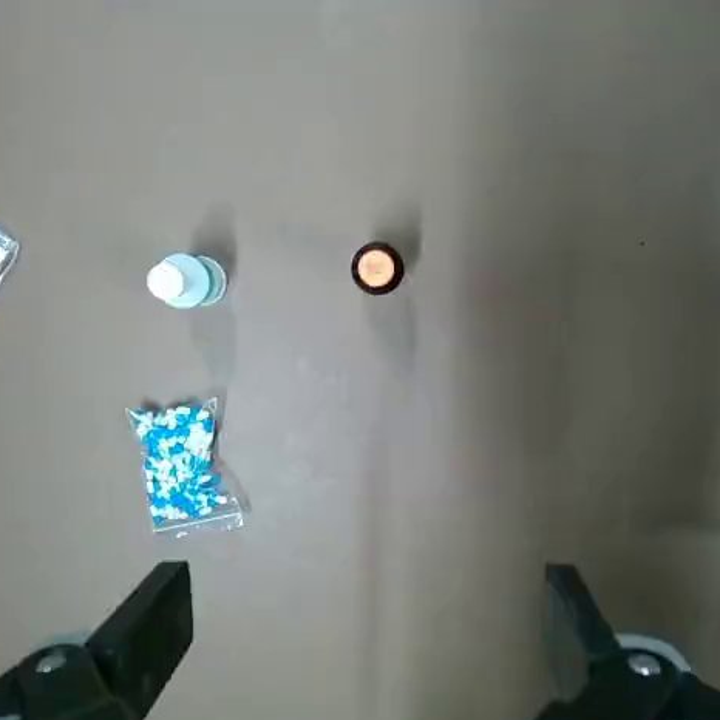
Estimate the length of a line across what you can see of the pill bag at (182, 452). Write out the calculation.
Real size ≈ 12.9 cm
Endpoints: (172, 406), (199, 529)
Size in the image = √((199 − 172)² + (529 − 406)²) = 126 px
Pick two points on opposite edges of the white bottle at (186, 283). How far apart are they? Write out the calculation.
Real size ≈ 4.4 cm
Endpoints: (186, 255), (186, 308)
Size in the image = 308 − 255 = 53 px
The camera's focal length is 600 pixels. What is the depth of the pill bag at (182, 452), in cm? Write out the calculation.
Distance = focal length × real size / size in the image = 600 × 12.9 / 126 = 61.4 cm
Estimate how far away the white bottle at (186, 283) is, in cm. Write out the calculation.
Distance = focal length × real size / size in the image = 600 × 4.4 / 53 = 49.8 cm
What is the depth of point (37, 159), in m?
0.55
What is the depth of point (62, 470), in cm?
60.1
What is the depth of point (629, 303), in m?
0.58
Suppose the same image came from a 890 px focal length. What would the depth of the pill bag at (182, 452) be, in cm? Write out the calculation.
Distance = focal length × real size / size in the image = 890 × 12.9 / 126 = 91.1 cm
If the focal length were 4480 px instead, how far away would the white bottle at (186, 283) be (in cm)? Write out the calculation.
Distance = focal length × real size / size in the image = 4480 × 4.4 / 53 = 371.9 cm
